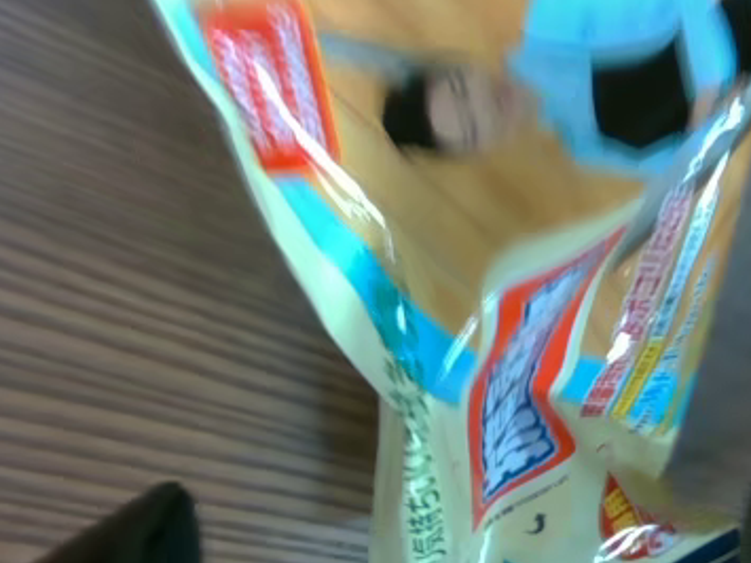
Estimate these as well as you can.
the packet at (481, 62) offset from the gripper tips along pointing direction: 2 in.
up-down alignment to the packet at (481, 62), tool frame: Up 2 in.
